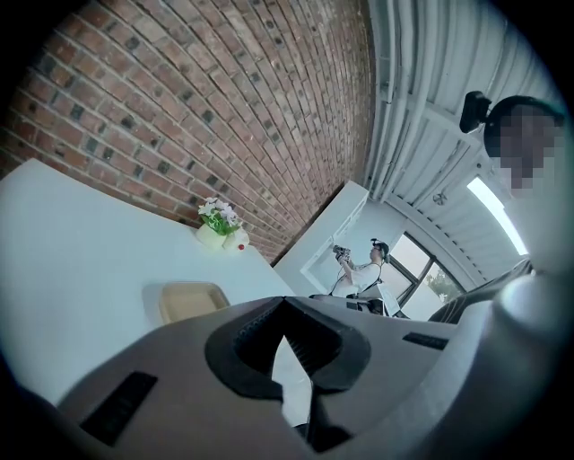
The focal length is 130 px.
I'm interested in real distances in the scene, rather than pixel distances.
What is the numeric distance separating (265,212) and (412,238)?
2883 millimetres

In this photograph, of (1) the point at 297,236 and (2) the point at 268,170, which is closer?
(2) the point at 268,170

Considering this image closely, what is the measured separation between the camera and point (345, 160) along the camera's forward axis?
3.862 ft

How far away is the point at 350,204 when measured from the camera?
52.17 inches

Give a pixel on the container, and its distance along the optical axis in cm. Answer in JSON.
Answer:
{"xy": [189, 300], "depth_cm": 25.8}

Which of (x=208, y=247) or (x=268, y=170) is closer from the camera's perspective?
(x=208, y=247)

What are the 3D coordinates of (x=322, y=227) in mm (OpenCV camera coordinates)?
(379, -24, 1363)

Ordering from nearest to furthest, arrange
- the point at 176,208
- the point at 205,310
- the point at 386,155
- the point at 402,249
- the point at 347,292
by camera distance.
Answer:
the point at 205,310, the point at 176,208, the point at 347,292, the point at 386,155, the point at 402,249

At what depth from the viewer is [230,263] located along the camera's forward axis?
1.808 feet

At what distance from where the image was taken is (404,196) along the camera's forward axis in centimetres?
201.4

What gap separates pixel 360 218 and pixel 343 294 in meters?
1.656

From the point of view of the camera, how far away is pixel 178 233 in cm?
42.3

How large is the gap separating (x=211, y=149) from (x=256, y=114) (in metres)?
0.226

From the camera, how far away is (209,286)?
308 millimetres

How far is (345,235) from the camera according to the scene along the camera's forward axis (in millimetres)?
2066

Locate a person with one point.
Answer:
[364,266]

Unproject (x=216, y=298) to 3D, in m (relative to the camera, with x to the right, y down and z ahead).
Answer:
(-0.181, 0.180, 0.311)

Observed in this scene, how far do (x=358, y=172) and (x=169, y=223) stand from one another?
201.9 centimetres

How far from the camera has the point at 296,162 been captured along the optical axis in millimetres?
769
